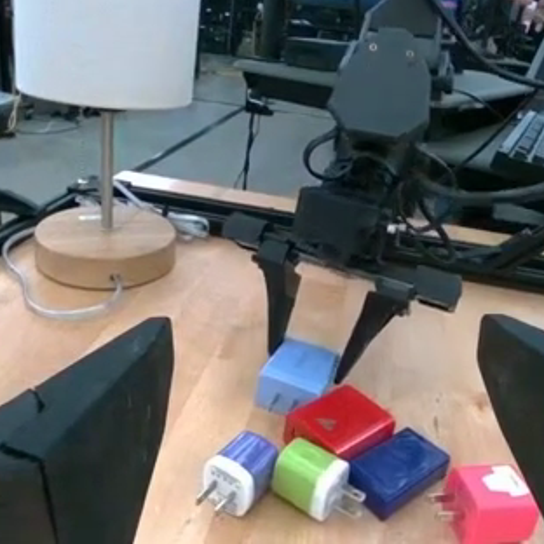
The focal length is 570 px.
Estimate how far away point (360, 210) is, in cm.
35.8
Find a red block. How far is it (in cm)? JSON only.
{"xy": [485, 499], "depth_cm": 29.9}
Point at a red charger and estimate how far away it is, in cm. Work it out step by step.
Location: (342, 421)
Opposite edges: (322, 397), (353, 458)
Size in pixels = √((353 - 322)² + (458 - 397)²) = 68 px
True size ≈ 4.4 cm
Depth = focal length · true size / size in pixels = 570 · 4.4 / 68 = 36.9 cm
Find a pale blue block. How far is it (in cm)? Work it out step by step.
Location: (295, 375)
Opposite edges: (283, 414), (307, 344)
Size in pixels = √((307 - 283)² + (414 - 344)²) = 74 px
True size ≈ 5.5 cm
Depth = focal length · true size / size in pixels = 570 · 5.5 / 74 = 42.4 cm
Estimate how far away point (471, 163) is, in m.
0.848
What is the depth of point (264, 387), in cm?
39.1
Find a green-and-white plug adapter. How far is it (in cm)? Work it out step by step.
Location: (311, 473)
Opposite edges: (305, 512), (335, 456)
Size in pixels = √((335 - 305)² + (512 - 456)²) = 64 px
True size ≈ 3.3 cm
Depth = focal length · true size / size in pixels = 570 · 3.3 / 64 = 29.4 cm
